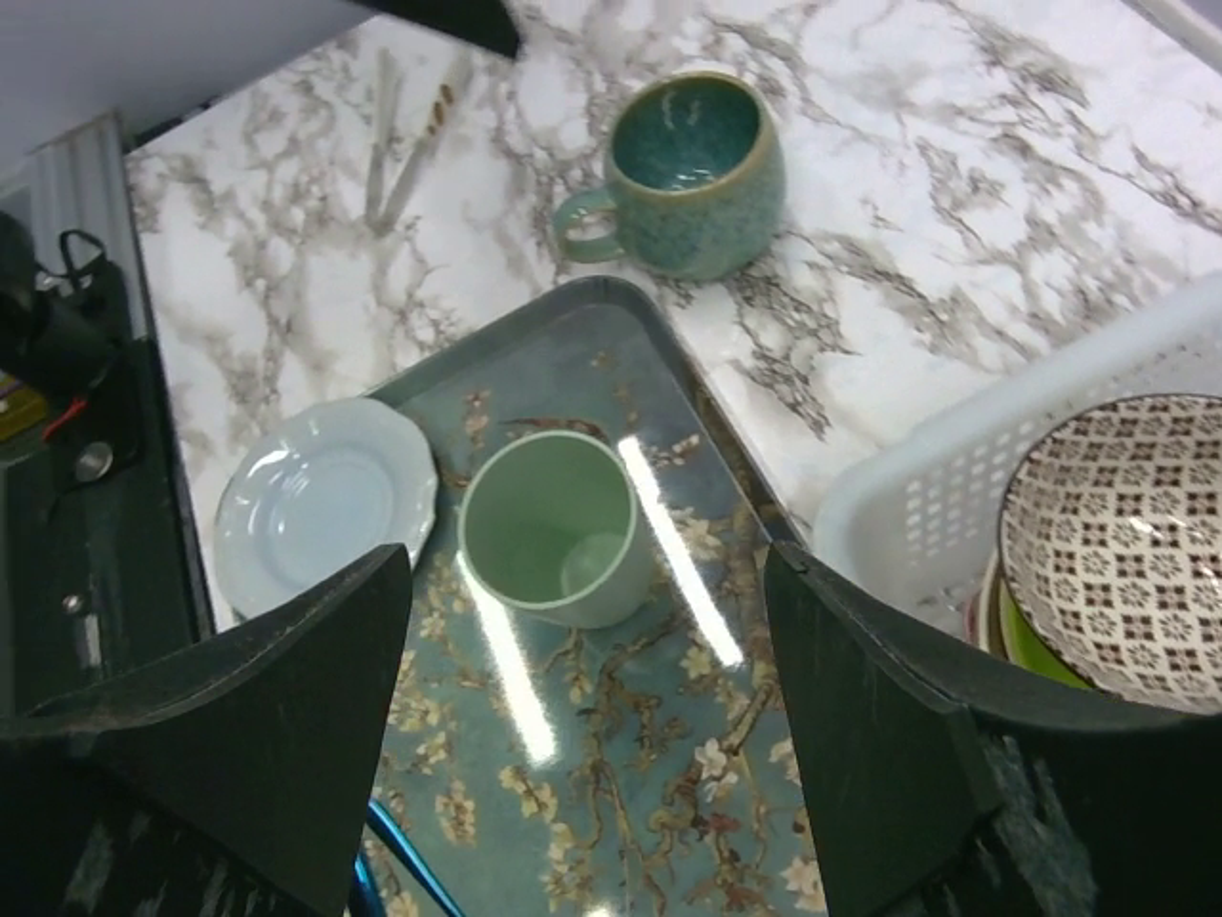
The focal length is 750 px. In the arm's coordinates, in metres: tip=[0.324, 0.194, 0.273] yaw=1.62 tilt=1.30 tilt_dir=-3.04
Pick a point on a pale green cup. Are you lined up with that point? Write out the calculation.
Pale green cup: at (554, 530)
Going straight down, the gripper lands at: (705, 706)
Offset right in the image ≈ -0.068 m
Offset up in the image ≈ 0.084 m
Image right, in the arm's axes = (cos(yaw), sin(yaw)) = (cos(1.62), sin(1.62)) = (-0.049, 0.999)
Image up, in the arm's axes = (-sin(yaw), cos(yaw)) = (-0.999, -0.049)
Move = offset right · image right + offset up · image up = -0.068 · (-0.049, 0.999) + 0.084 · (-0.999, -0.049) = (-0.081, -0.072) m
Goal = tip + move = (0.324, 0.194) + (-0.081, -0.072) = (0.243, 0.122) m
Distance to move = √((-0.081)² + (-0.072)²) = 0.108 m
Lined up (within 0.02 m)? 0.108 ≥ 0.02, so no
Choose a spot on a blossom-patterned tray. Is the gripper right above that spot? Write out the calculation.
Blossom-patterned tray: at (569, 772)
Going straight down, the gripper lands at: (705, 706)
Offset right in the image ≈ -0.070 m
Offset up in the image ≈ -0.030 m
Image right, in the arm's axes = (cos(yaw), sin(yaw)) = (cos(1.62), sin(1.62)) = (-0.049, 0.999)
Image up, in the arm's axes = (-sin(yaw), cos(yaw)) = (-0.999, -0.049)
Move = offset right · image right + offset up · image up = -0.070 · (-0.049, 0.999) + (-0.030) · (-0.999, -0.049) = (0.033, -0.068) m
Goal = tip + move = (0.324, 0.194) + (0.033, -0.068) = (0.357, 0.126) m
Distance to move = √(0.033² + (-0.068)²) = 0.076 m
Lined up (within 0.02 m)? 0.076 ≥ 0.02, so no
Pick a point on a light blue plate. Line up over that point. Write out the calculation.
Light blue plate: at (337, 486)
Going straight down, the gripper lands at: (705, 706)
Offset right in the image ≈ -0.218 m
Offset up in the image ≈ 0.137 m
Image right, in the arm's axes = (cos(yaw), sin(yaw)) = (cos(1.62), sin(1.62)) = (-0.049, 0.999)
Image up, in the arm's axes = (-sin(yaw), cos(yaw)) = (-0.999, -0.049)
Move = offset right · image right + offset up · image up = -0.218 · (-0.049, 0.999) + 0.137 · (-0.999, -0.049) = (-0.126, -0.224) m
Goal = tip + move = (0.324, 0.194) + (-0.126, -0.224) = (0.198, -0.030) m
Distance to move = √((-0.126)² + (-0.224)²) = 0.257 m
Already lined up (within 0.02 m)? 0.257 ≥ 0.02, so no
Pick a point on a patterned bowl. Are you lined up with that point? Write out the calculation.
Patterned bowl: at (1110, 533)
Going straight down, the gripper lands at: (705, 706)
Offset right in the image ≈ 0.172 m
Offset up in the image ≈ 0.050 m
Image right, in the arm's axes = (cos(yaw), sin(yaw)) = (cos(1.62), sin(1.62)) = (-0.049, 0.999)
Image up, in the arm's axes = (-sin(yaw), cos(yaw)) = (-0.999, -0.049)
Move = offset right · image right + offset up · image up = 0.172 · (-0.049, 0.999) + 0.050 · (-0.999, -0.049) = (-0.058, 0.169) m
Goal = tip + move = (0.324, 0.194) + (-0.058, 0.169) = (0.266, 0.363) m
Distance to move = √((-0.058)² + 0.169²) = 0.179 m
Lined up (within 0.02 m)? 0.179 ≥ 0.02, so no
